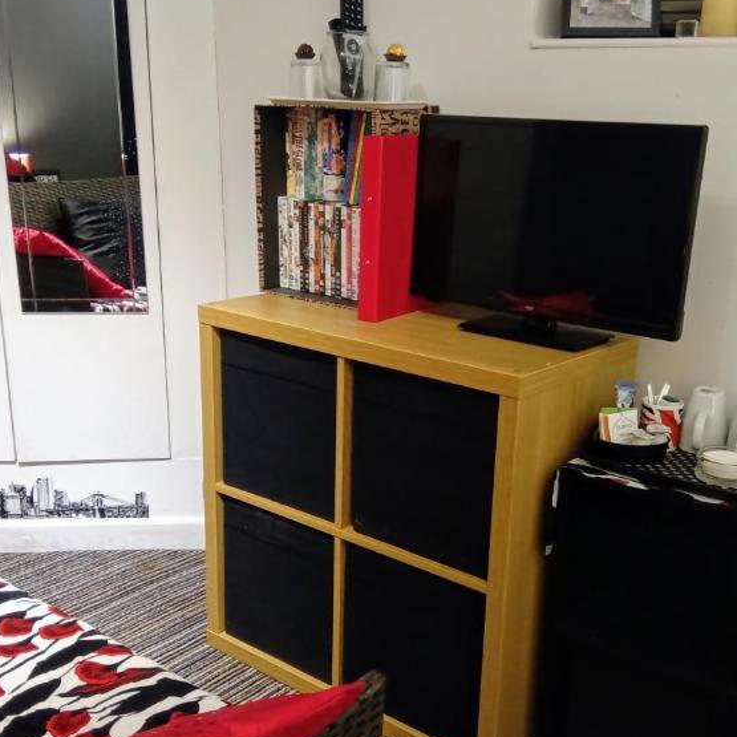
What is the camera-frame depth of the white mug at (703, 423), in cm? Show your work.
Edges: (703, 385), (697, 453)
True size across the line of sight ≈ 13.5 cm
Apparent size = sqrt((703 - 697)^2 + (453 - 385)^2) = 68 px
Focal length ≈ 1020 px
Depth = focal length * true size / apparent size = 1020 * 13.5 / 68 = 202.5 cm
